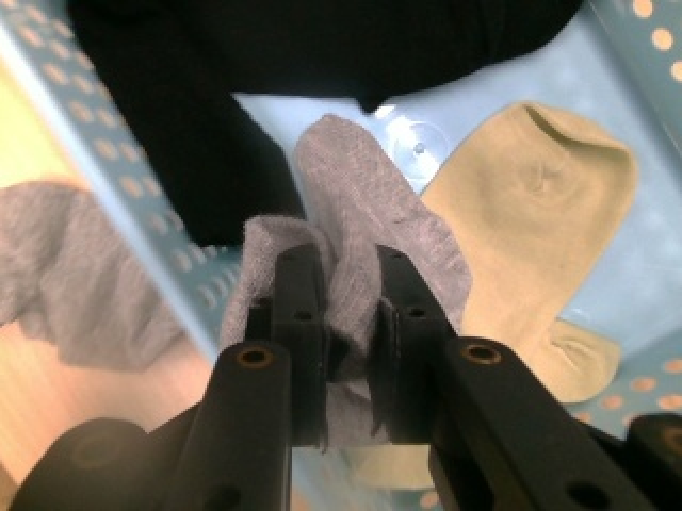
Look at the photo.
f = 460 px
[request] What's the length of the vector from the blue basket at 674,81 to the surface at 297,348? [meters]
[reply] 0.203
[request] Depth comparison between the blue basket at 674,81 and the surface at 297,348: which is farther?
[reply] blue basket at 674,81
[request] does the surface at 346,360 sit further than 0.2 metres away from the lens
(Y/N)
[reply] N
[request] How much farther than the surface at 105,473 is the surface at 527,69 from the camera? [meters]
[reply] 0.159
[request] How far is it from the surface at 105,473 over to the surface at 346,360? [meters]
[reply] 0.049
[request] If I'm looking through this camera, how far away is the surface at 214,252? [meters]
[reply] 0.180
